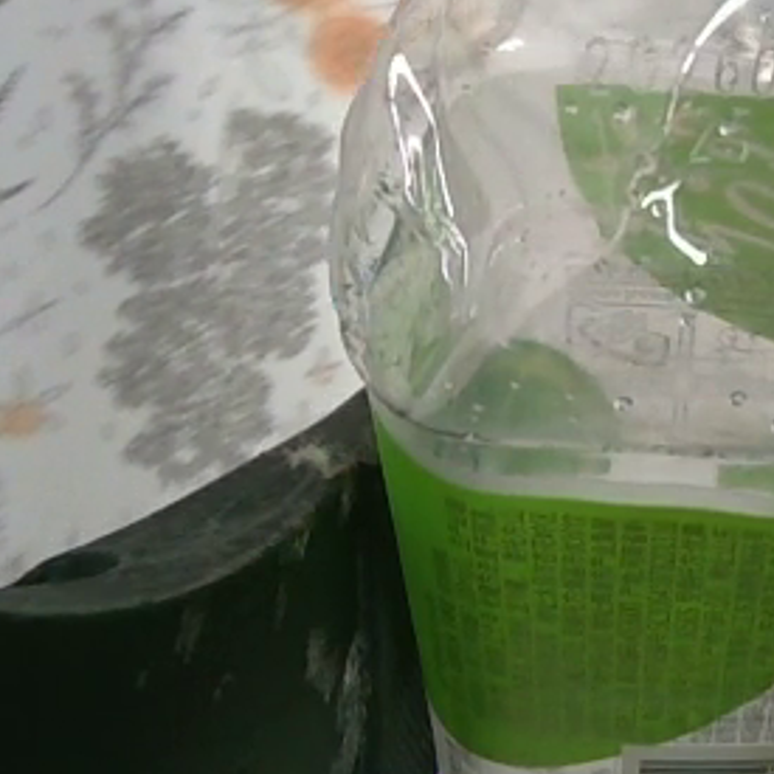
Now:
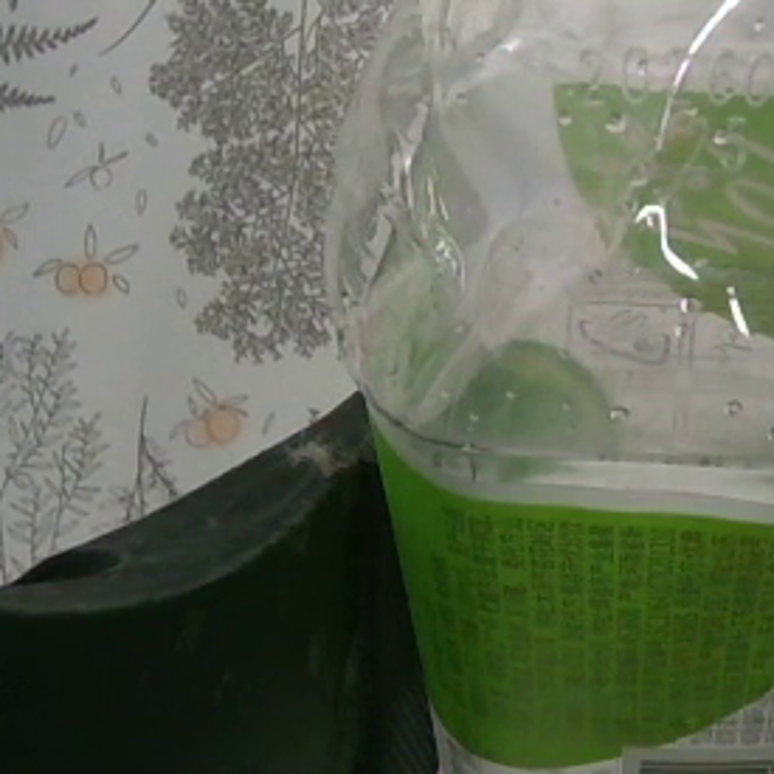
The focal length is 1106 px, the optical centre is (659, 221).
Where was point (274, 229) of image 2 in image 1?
[199, 361]
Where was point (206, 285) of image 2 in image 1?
[134, 418]
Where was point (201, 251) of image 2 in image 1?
[128, 387]
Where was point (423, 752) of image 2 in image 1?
on the gripper
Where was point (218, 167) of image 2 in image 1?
[143, 309]
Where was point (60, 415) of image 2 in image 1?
out of view
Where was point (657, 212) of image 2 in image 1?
moved
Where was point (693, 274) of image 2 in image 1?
moved
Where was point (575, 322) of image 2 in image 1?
moved
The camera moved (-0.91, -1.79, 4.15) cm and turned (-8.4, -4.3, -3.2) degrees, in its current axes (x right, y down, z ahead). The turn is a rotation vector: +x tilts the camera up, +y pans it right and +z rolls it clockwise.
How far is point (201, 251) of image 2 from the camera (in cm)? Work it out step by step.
Same point in image 1: (128, 387)
Lens distortion: small
Corrected for the turn = (128, 387) rotated by (8.4, 4.3, 3.2) degrees = (227, 195)
Parallax in y = 195 - 251 = -56 px
Pixels from centre = 195 - 221 = -26 px
Depth = (focal length * move down - pixels from centre * move ahead) / parallax = (1106 * (-1.79) - (-26) * 4.15) / (-56) = (-1979.74 - (-107.9)) / (-56) = -1871.84 / (-56) = 33.4 cm
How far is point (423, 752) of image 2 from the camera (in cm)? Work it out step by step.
Same point in image 1: it moves with the camera, so can't triangulate
Estimated depth ~ 11.0 cm
